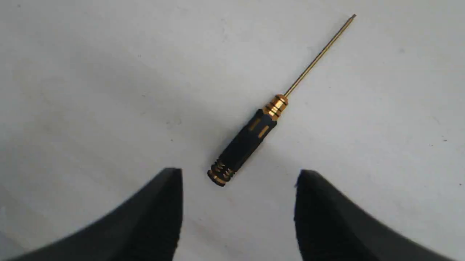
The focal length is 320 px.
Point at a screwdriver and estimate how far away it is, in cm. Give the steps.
Position in the image: (247, 141)
Endpoints: (213, 181), (353, 14)
Size in pixels = sqrt((353 - 213)^2 + (181 - 14)^2) = 218 px
Actual size: about 16.8 cm
Depth = focal length * actual size / size in pixels = 320 * 16.8 / 218 = 24.7 cm
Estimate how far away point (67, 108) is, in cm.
26.9
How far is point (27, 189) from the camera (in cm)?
27.6
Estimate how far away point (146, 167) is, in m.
0.27
